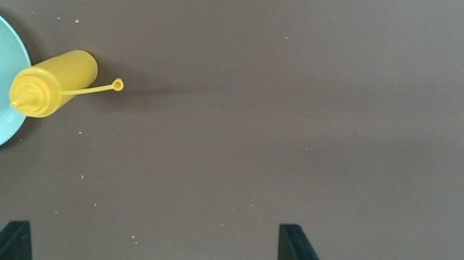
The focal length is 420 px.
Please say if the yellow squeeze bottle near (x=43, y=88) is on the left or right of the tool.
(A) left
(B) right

(A)

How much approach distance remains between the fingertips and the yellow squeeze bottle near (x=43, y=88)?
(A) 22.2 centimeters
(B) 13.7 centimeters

(A)

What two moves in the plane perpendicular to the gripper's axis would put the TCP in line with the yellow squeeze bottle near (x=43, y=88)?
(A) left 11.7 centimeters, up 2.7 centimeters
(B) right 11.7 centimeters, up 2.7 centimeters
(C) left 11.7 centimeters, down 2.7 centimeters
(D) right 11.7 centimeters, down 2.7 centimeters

(A)

